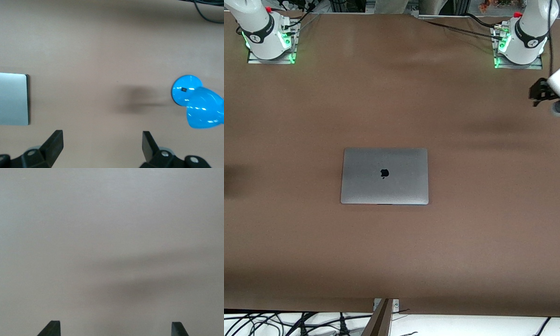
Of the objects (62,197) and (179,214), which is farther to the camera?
(62,197)

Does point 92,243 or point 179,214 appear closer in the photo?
point 179,214

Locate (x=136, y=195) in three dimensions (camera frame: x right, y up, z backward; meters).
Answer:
(0.062, 0.141, -0.470)

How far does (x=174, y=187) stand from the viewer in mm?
452

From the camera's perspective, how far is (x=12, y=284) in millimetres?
580

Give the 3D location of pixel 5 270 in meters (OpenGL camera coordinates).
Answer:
(-0.310, -0.055, -0.574)

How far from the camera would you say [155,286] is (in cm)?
51.3

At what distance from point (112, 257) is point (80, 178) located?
21.6 centimetres

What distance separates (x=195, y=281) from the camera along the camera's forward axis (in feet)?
1.616

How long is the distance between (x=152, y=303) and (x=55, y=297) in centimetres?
28.6

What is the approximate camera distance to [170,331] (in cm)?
53.5

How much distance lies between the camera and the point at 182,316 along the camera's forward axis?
0.520 meters

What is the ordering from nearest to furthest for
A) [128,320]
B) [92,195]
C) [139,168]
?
1. [139,168]
2. [92,195]
3. [128,320]

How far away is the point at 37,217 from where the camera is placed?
52.4 centimetres

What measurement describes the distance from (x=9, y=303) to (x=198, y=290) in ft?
1.835

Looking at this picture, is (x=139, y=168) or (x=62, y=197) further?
(x=62, y=197)

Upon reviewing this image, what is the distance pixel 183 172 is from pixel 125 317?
42.1 centimetres

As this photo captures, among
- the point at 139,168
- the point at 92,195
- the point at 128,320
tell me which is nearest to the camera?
the point at 139,168

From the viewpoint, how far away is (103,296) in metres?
0.544

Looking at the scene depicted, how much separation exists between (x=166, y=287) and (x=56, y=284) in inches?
12.40

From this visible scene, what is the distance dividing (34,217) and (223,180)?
491 millimetres

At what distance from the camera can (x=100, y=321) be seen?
0.563 m

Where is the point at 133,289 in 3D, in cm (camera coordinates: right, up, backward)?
(6.0, -10.5, -52.5)
